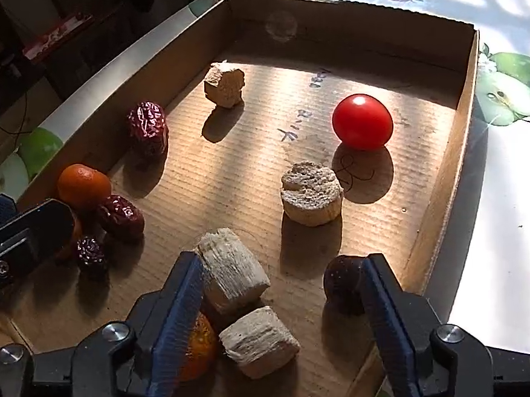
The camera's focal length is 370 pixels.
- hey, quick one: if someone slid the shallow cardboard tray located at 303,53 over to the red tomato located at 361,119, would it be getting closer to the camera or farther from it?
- closer
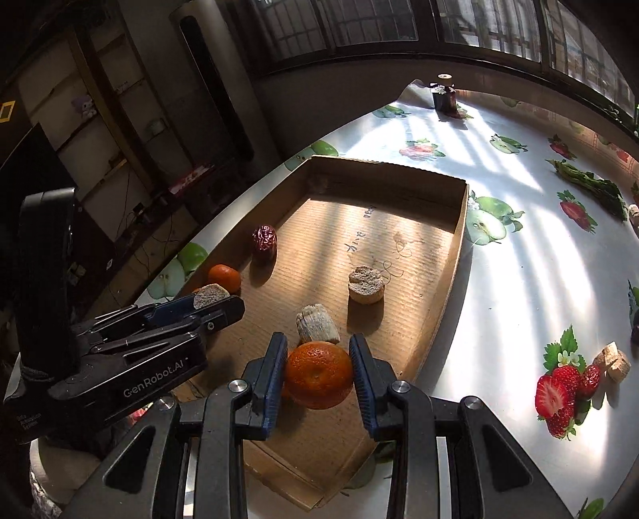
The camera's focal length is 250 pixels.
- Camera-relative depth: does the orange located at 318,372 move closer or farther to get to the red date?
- farther
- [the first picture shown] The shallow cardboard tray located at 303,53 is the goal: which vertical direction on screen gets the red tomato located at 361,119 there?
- up
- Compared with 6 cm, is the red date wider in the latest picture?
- no
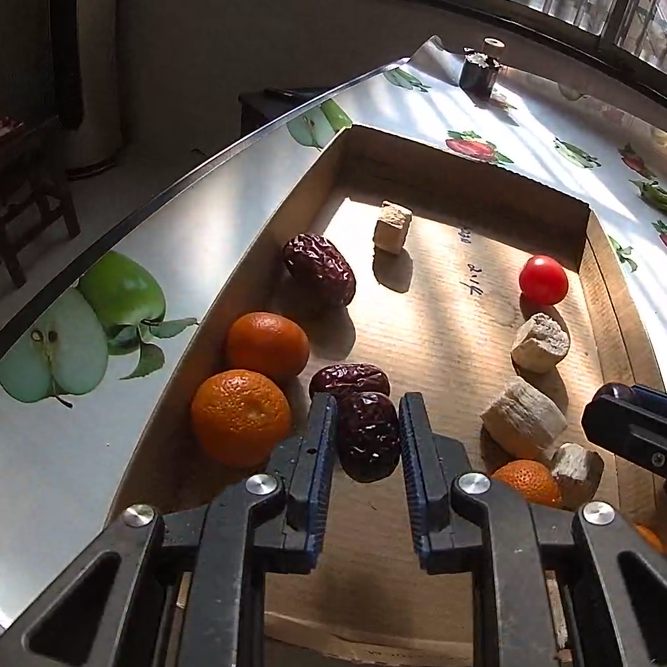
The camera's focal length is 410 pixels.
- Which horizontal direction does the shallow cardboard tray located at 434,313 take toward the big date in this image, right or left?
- left
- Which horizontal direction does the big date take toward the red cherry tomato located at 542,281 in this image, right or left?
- right
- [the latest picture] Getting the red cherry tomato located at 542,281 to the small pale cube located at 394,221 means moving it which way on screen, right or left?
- left
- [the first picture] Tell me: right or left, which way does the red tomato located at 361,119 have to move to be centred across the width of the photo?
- left
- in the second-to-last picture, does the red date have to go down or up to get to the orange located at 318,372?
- down
